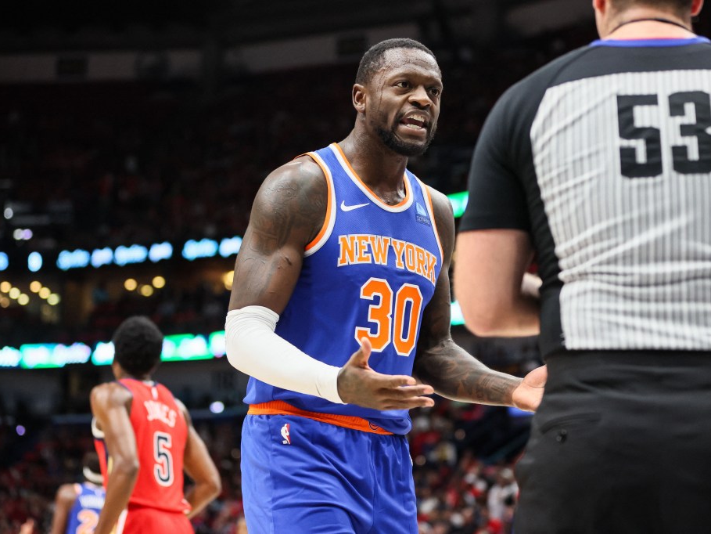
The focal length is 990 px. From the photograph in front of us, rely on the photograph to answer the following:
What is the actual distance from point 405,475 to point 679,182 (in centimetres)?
194

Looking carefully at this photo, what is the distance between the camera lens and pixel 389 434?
3.58 m

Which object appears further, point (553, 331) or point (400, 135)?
point (400, 135)

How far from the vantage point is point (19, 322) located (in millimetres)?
29729

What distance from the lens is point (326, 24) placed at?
3058cm

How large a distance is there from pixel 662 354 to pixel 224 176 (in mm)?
28264

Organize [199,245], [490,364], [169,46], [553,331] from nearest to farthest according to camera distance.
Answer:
1. [553,331]
2. [490,364]
3. [199,245]
4. [169,46]

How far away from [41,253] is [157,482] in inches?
998

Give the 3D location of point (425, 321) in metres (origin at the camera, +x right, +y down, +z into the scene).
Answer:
(0.29, 0.22, 4.01)

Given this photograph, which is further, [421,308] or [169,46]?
[169,46]

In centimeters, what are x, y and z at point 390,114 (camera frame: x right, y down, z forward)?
(13, -58, 376)

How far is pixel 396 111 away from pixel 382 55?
10.1 inches

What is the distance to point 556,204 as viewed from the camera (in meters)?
2.02

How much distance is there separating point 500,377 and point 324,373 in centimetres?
89

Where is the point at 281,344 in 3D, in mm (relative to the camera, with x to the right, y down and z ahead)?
(-236, 245, 3153)

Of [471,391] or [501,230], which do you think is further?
[471,391]

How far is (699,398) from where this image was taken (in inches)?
72.3

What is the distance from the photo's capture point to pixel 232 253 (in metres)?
26.3

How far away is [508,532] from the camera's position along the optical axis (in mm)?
12688

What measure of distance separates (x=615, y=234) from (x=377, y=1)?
94.9 feet

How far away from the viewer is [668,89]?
1.95 meters

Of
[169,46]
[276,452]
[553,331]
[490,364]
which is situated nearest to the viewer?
[553,331]

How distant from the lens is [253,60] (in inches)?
1248
